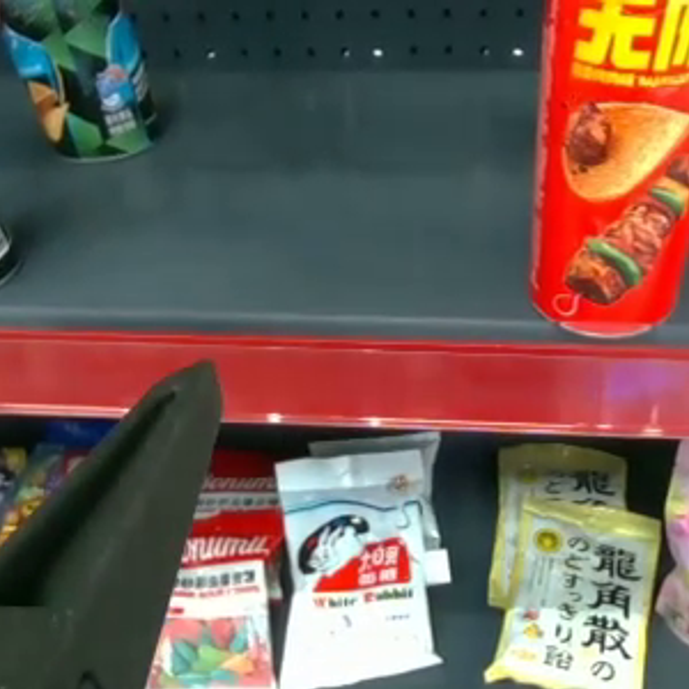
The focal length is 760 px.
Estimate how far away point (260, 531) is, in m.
0.70
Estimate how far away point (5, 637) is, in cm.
7.2
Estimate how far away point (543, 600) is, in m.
0.67
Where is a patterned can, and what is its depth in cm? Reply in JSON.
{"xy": [70, 37], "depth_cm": 40.4}
